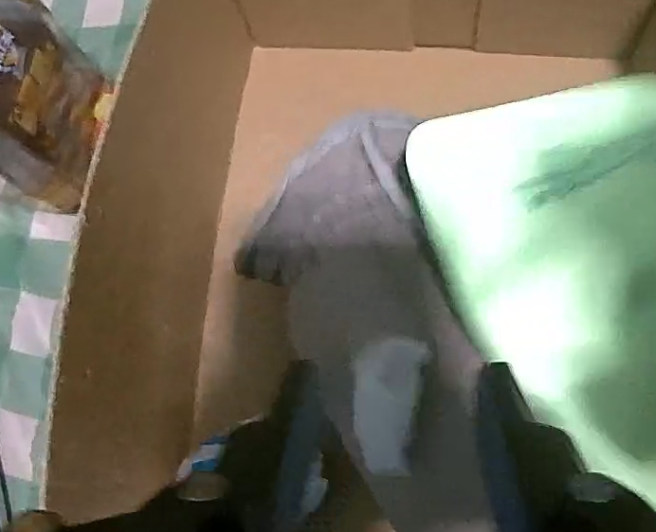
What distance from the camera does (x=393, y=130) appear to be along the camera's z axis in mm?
218

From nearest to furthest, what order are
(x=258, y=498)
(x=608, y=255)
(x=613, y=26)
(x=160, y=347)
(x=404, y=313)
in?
(x=258, y=498), (x=608, y=255), (x=404, y=313), (x=160, y=347), (x=613, y=26)

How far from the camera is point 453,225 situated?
7.06 inches

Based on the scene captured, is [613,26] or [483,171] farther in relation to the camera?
[613,26]

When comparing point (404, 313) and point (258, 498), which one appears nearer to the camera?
point (258, 498)

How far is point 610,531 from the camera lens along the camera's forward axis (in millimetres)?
67

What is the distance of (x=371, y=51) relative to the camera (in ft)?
1.006

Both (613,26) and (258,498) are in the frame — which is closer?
(258,498)

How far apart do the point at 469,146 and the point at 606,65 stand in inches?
6.49

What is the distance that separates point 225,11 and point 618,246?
21.3 cm

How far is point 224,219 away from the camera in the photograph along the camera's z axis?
28.7 cm

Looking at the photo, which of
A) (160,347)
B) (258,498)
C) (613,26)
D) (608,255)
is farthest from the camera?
(613,26)

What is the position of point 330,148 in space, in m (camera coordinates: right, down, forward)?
(0.001, -0.043, 0.209)

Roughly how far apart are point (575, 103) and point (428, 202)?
0.066m

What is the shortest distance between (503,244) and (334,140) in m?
0.074

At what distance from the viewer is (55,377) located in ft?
0.512

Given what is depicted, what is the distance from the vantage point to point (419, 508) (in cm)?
18.5

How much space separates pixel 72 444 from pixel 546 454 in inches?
5.46

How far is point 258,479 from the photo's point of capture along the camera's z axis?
0.086 m

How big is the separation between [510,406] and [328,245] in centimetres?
11.3

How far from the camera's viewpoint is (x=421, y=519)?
0.608 feet

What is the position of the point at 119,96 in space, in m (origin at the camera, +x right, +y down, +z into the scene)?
(-0.073, -0.057, 0.186)

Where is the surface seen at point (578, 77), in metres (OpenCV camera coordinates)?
(0.137, -0.104, 0.286)
